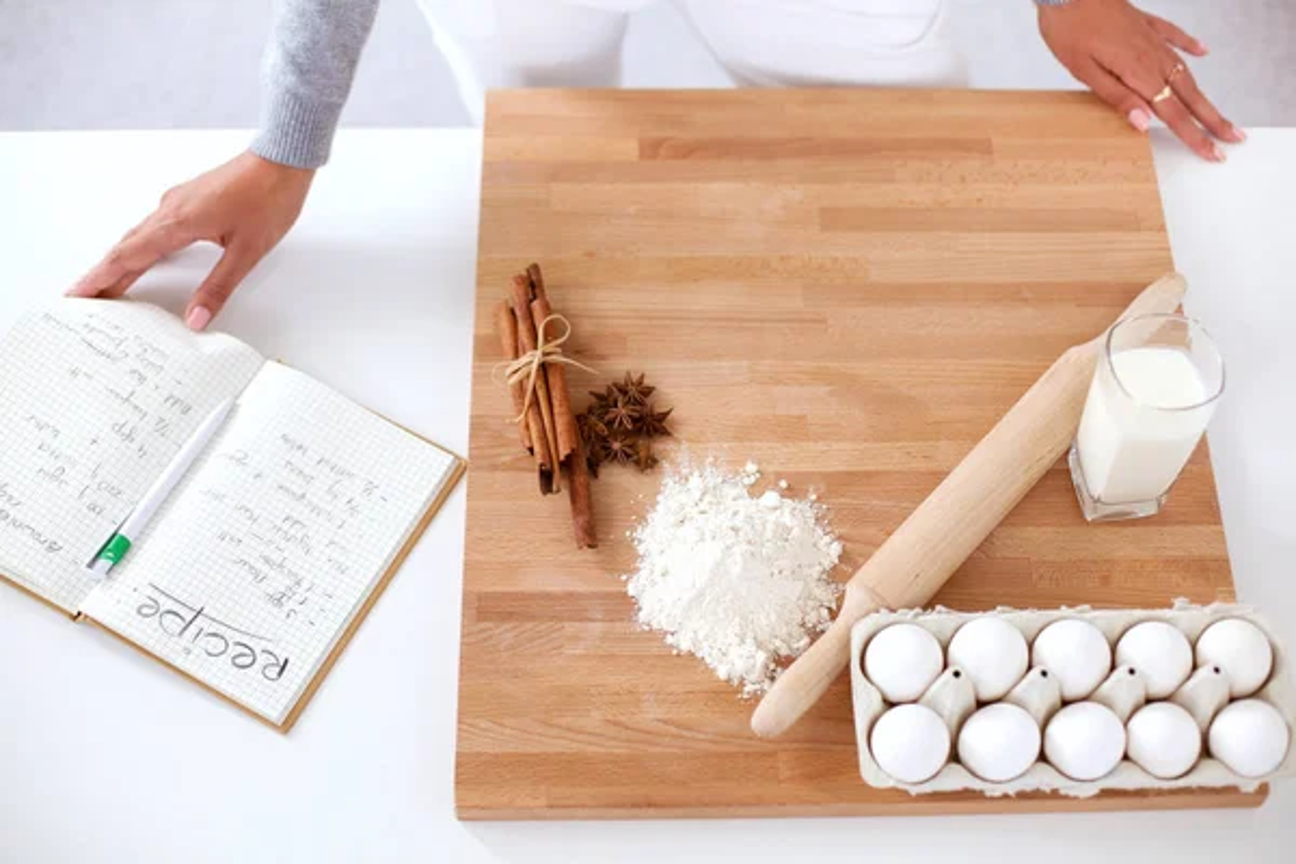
Q: Hey, how wide's the notebook page at pixel x=271, y=541, in cm? Round it. Spell it out.
A: Thirteen centimetres
Q: How much length does the cinnamon stick at pixel x=541, y=376 have, in cm? Round it. Spell it out.
A: Fourteen centimetres
Q: check: width of the glass of milk at pixel x=1143, y=413 < 20 centimetres? Reply YES or NO.
A: YES
Q: Tell me the distance from the viewpoint to the glass of milk at pixel x=1143, y=413. Use cm. Round it. Spell it out.
A: One hundred eight centimetres
Q: Can you estimate how long the bundle of cinnamon sticks is, in cm? Round it. Spell it out.
A: Seventeen centimetres
Q: How long is the glass of milk at pixel x=1143, y=413 at its longest point, in cm? Round it. Spell it out.
A: Thirteen centimetres
